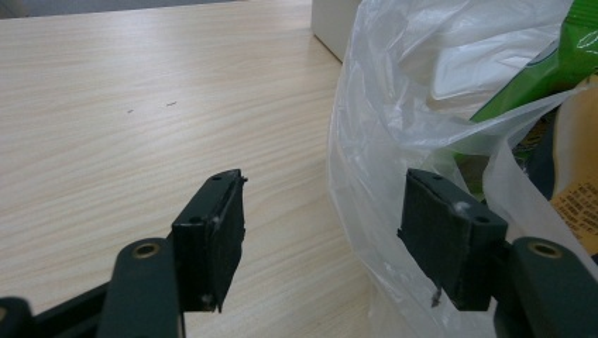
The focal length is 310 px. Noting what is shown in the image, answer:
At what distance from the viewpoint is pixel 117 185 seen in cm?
20.1

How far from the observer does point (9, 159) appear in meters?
0.203

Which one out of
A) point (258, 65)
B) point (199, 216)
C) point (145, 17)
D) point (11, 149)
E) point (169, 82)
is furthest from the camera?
point (145, 17)

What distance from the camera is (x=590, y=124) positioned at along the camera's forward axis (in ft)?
0.338

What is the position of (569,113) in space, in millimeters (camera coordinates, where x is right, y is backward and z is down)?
(98, -110, -20)

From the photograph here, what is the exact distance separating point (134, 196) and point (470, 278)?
193 mm

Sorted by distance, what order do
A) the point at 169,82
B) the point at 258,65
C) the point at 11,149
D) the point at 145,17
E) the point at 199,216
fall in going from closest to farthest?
the point at 199,216 → the point at 11,149 → the point at 169,82 → the point at 258,65 → the point at 145,17

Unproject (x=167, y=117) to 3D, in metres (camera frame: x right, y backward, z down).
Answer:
(-0.108, -0.250, -0.042)

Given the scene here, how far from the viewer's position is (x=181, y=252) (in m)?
0.069

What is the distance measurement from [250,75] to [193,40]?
9.2 cm

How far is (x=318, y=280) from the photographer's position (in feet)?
0.573

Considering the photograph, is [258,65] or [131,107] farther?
[258,65]

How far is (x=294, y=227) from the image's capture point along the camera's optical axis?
0.643 ft

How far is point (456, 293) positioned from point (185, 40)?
1.167 ft

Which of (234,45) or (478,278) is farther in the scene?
(234,45)

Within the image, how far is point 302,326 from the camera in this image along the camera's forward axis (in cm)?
15.8

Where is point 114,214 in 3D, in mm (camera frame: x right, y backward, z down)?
(-113, -187, 28)

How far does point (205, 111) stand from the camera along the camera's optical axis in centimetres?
26.0

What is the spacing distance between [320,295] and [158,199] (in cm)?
11.8

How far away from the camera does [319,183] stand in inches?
8.77

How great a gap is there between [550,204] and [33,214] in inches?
9.94

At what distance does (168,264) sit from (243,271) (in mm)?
118

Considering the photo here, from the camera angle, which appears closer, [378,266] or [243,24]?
[378,266]
